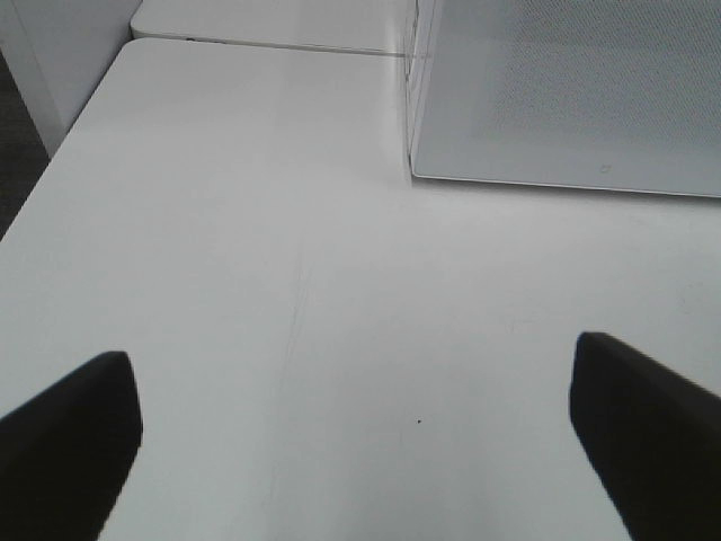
1. How far away does pixel 326,463 sit from the point where this was shot?
From the viewpoint of this photo, pixel 326,463 is 358mm away.
2. Let me know the depth of pixel 393,355.
Looking through the camera, pixel 393,355 is about 415mm away.
3. How far does pixel 684,443 lie from the point of view of this shot?
Measured from the camera, pixel 684,443 is 85mm away.
